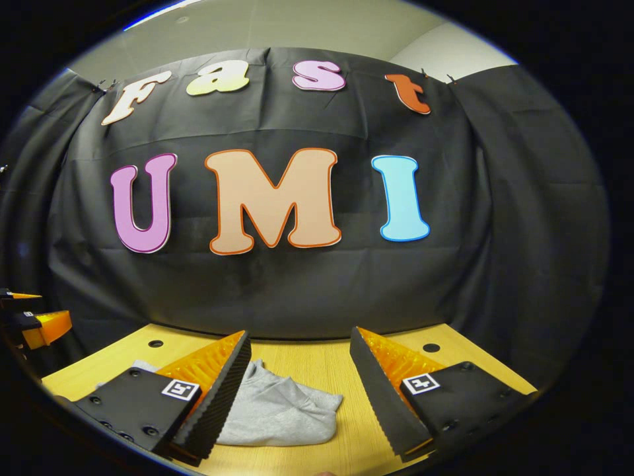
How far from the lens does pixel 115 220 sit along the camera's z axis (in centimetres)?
44.1

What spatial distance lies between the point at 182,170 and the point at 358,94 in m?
0.71

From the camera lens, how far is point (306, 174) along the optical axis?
587mm

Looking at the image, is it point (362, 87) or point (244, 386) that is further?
point (362, 87)

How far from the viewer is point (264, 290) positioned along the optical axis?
1.863 ft

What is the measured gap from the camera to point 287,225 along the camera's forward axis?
577 mm

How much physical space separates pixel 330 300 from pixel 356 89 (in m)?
0.88

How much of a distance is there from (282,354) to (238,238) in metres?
0.40

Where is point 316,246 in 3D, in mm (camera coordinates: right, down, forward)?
(-2, 28, 592)

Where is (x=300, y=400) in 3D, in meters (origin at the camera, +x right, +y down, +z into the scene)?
(-0.022, 0.358, 0.297)

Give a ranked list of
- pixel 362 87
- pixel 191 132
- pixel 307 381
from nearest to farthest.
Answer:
1. pixel 307 381
2. pixel 191 132
3. pixel 362 87

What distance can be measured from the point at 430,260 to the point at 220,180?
2.288 ft

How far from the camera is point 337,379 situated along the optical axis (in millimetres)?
407

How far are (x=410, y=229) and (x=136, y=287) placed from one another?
36.55 inches

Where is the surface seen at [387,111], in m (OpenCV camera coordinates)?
(0.286, -0.548, 0.645)

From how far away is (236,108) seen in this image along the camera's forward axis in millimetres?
548

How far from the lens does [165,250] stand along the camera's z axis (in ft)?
1.65

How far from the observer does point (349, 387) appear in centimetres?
37.5

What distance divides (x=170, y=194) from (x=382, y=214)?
2.093 ft

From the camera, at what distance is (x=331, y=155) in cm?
60.4

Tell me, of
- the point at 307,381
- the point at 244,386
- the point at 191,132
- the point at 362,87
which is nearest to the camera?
the point at 244,386

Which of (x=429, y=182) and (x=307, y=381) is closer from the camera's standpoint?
(x=307, y=381)
